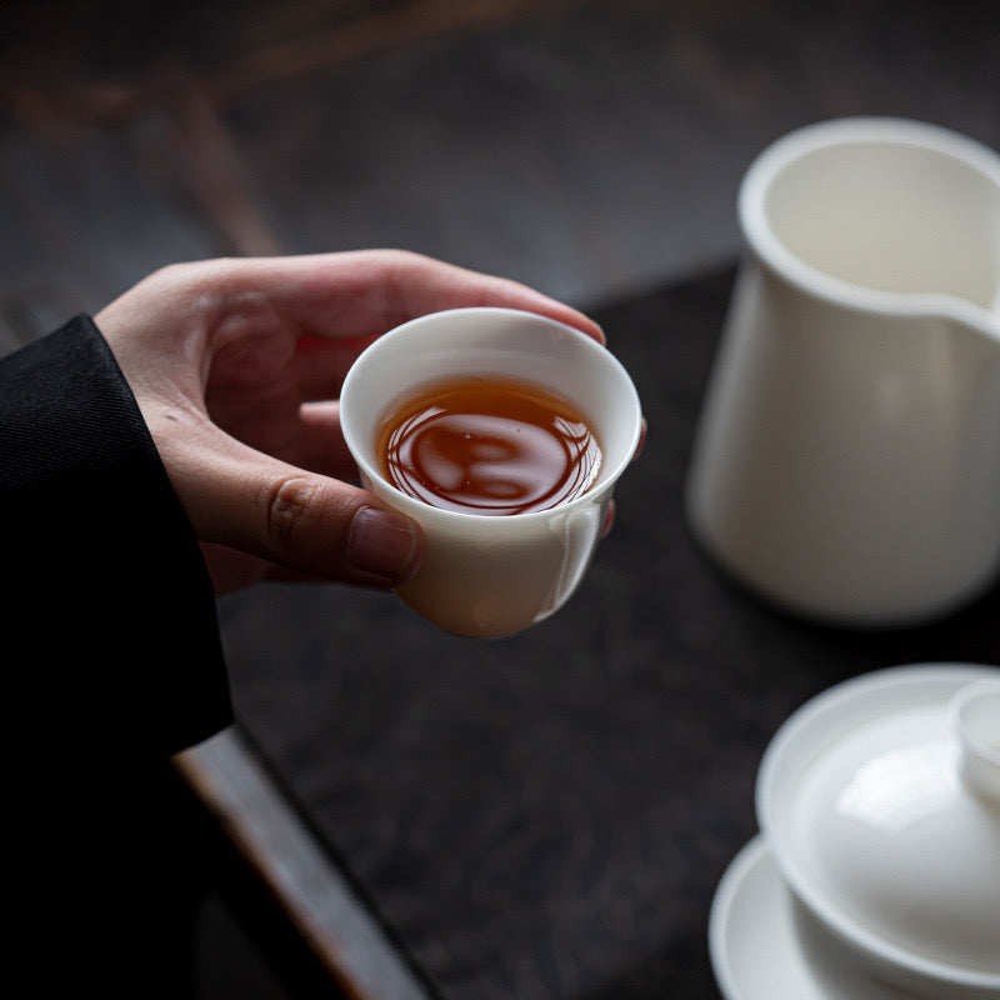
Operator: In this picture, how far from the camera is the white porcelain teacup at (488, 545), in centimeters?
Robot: The white porcelain teacup at (488, 545) sits about 40.6 cm away.
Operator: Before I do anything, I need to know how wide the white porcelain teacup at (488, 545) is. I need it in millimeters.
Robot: About 72 mm, judging by the image.
